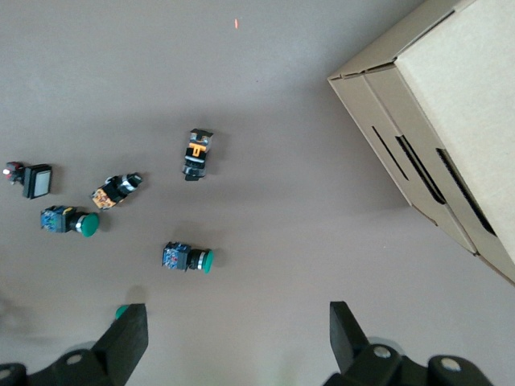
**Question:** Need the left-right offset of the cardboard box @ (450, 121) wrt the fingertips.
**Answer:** 14.2cm right

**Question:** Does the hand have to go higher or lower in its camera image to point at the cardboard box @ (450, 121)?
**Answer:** up

